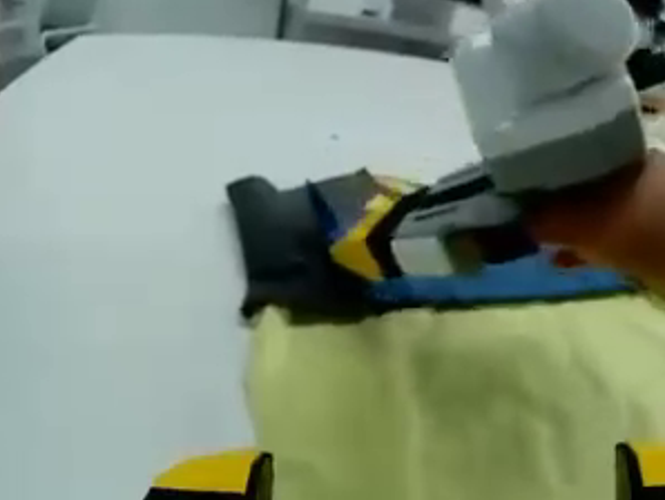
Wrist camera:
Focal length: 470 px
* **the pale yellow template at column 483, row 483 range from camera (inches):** 7.6
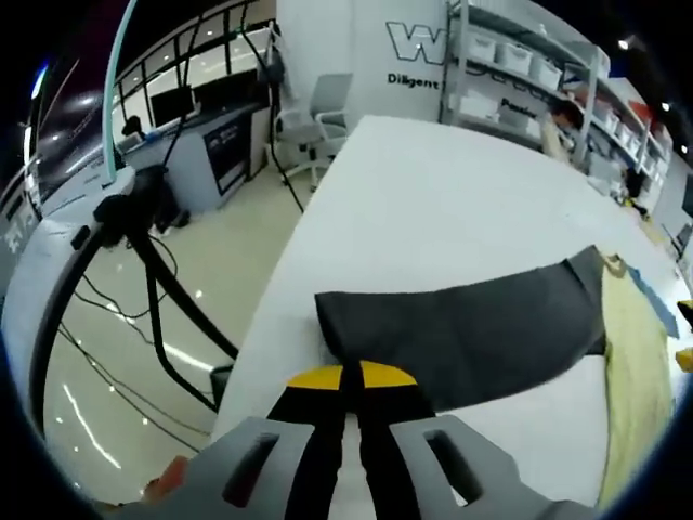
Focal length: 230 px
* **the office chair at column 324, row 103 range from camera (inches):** 63.5
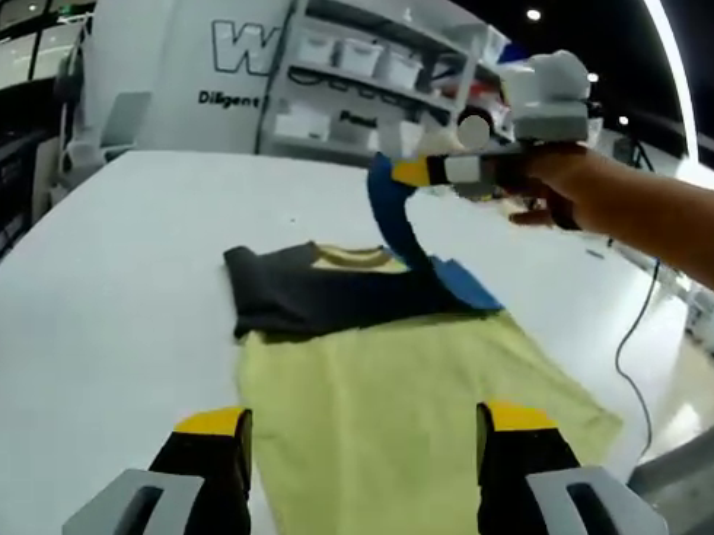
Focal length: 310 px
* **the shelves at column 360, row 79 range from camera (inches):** 74.6
